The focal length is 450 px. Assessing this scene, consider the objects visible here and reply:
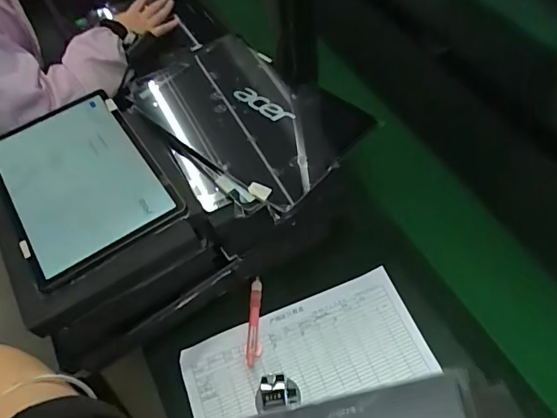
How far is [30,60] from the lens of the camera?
0.852m

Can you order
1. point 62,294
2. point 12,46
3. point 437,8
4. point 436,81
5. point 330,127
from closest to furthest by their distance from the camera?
point 62,294 < point 330,127 < point 12,46 < point 437,8 < point 436,81

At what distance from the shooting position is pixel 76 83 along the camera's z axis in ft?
2.822

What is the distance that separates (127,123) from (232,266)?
23.1cm

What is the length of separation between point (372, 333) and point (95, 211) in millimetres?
366

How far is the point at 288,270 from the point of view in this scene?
0.642 meters

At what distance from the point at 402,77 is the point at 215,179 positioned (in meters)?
0.880

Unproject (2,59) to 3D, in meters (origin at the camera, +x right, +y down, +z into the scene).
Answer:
(-0.447, -0.241, 0.796)

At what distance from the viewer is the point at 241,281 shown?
1.998 feet

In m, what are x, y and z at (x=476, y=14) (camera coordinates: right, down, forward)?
(0.520, -0.508, 1.185)

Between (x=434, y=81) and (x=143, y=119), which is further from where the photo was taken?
(x=434, y=81)

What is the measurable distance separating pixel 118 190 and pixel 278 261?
223 mm

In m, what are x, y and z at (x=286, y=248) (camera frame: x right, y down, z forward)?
(0.012, 0.056, 0.624)

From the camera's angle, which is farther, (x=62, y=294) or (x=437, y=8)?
(x=437, y=8)

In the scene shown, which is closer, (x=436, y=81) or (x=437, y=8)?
(x=437, y=8)

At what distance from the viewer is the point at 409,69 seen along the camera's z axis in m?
1.204

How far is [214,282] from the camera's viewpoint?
0.579 m

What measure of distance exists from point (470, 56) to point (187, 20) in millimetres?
753

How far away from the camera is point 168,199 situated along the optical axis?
518 millimetres

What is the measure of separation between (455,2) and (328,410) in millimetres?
1167

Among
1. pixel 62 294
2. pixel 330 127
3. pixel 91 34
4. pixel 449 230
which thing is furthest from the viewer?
pixel 91 34

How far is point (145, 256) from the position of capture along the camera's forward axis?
504mm

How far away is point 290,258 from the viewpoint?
0.634 m
